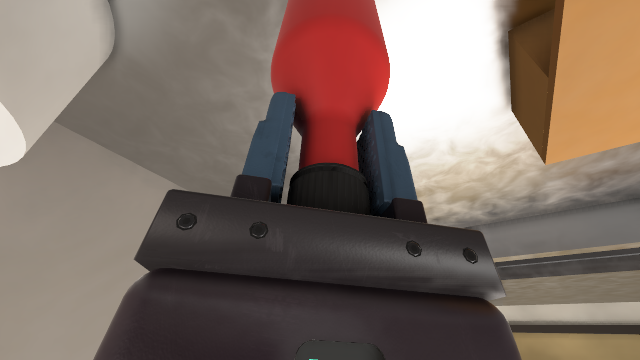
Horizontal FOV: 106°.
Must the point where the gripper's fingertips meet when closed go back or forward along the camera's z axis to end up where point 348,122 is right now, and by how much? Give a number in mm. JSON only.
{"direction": "back", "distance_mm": 20}

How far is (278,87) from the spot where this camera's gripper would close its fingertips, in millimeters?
34

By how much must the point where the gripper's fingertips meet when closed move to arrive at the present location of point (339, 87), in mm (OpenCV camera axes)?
(6, -16, -20)

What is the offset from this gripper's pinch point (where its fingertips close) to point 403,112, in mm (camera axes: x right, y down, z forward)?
(135, -86, 272)

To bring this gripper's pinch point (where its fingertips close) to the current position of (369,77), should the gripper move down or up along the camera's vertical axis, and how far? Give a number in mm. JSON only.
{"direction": "up", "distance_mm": 23}

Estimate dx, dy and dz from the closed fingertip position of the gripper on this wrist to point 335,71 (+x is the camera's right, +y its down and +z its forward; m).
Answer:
(0.004, -0.023, -0.019)

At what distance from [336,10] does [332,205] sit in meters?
0.10

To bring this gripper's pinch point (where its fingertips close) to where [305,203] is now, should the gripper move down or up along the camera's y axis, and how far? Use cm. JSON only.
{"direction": "down", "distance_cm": 3.4}

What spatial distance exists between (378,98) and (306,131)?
4.8cm

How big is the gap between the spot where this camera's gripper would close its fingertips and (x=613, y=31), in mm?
254

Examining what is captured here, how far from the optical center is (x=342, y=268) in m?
0.06

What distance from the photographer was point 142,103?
1.357 ft

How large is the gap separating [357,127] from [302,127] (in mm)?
26

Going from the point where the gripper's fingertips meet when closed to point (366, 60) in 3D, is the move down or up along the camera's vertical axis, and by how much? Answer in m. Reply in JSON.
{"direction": "up", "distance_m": 0.031}

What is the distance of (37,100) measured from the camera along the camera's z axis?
0.23m

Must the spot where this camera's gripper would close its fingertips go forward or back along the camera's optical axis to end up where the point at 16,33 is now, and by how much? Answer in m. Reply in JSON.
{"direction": "forward", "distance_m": 0.070}

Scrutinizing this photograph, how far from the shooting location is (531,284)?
1.24 m

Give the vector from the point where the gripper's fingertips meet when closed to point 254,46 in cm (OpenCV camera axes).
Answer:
(-9.1, -15.4, 19.6)

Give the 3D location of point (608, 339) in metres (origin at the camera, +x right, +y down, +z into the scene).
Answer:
(1.875, 1.036, 1.569)

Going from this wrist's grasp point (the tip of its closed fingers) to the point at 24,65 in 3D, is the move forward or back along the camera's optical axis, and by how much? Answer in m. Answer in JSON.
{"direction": "forward", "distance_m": 0.078}
